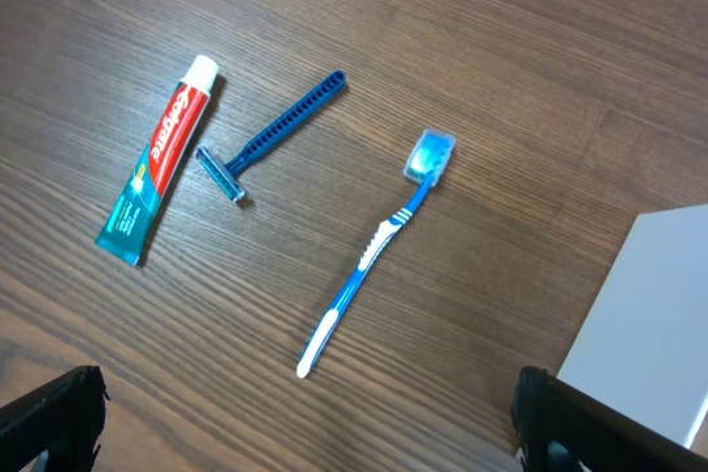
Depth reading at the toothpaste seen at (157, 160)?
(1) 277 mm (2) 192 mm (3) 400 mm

1

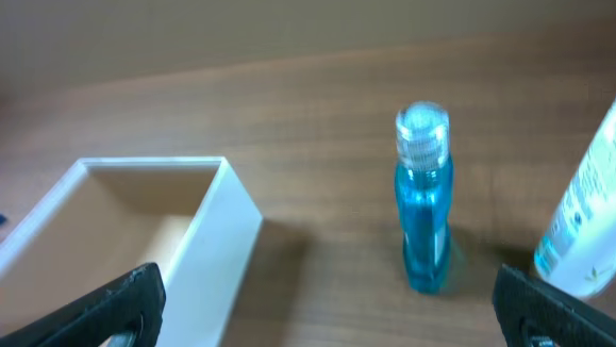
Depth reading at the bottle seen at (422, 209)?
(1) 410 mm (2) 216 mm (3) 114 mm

2

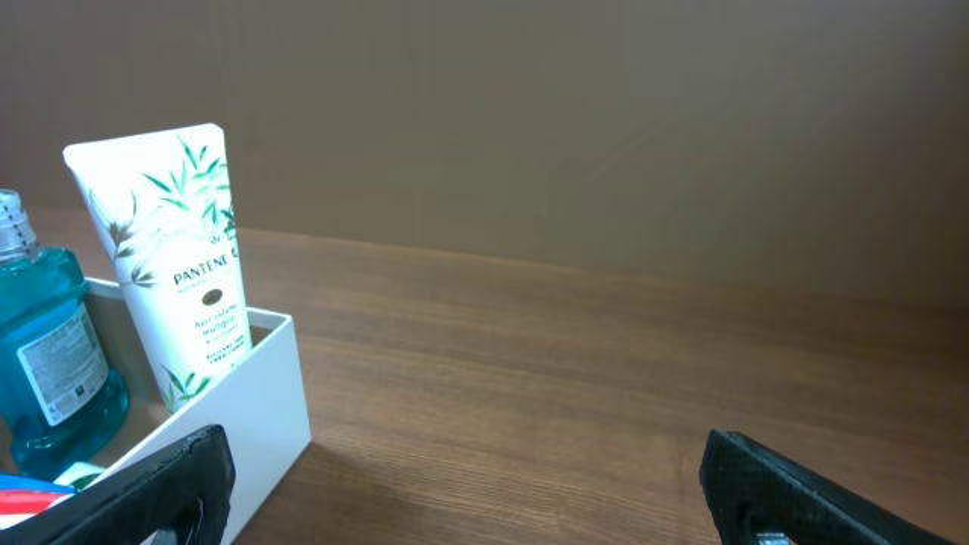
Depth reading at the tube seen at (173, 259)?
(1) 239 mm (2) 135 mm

1

